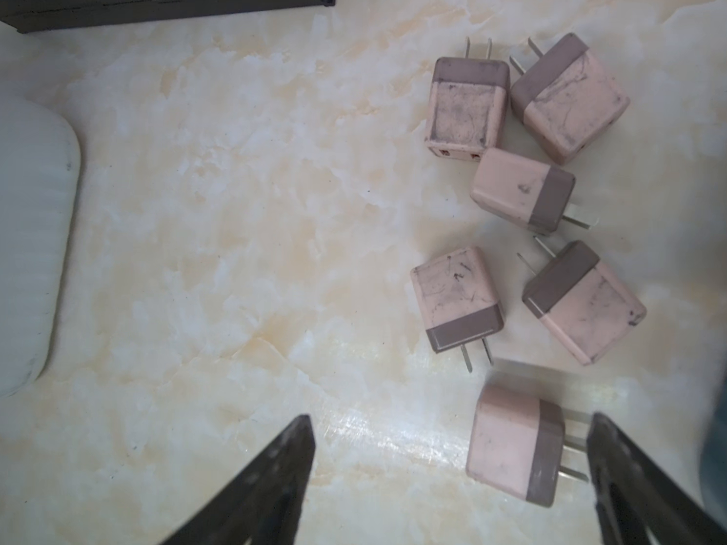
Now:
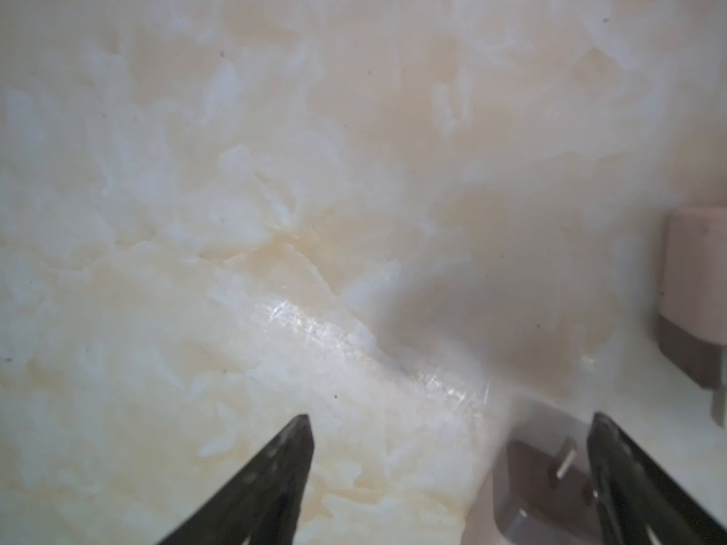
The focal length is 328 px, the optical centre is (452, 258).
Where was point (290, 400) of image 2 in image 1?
[273, 427]
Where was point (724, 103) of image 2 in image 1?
[430, 209]
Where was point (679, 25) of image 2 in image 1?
[400, 183]
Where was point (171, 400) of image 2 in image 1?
[215, 446]
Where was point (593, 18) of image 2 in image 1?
[364, 192]
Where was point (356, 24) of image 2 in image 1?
[270, 226]
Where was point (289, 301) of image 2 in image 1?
[264, 368]
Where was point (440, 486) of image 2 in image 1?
[360, 459]
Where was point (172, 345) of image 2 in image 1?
[212, 412]
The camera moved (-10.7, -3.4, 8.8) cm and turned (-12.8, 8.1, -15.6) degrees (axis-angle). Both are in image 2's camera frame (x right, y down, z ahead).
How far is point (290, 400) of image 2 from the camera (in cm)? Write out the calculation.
Same point in image 1: (273, 427)
Lens distortion: small, but non-square pixels can throw off triangulation
Depth ≈ 12.8 cm
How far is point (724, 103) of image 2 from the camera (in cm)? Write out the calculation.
Same point in image 1: (430, 209)
Lens distortion: small, but non-square pixels can throw off triangulation
Depth ≈ 9.7 cm
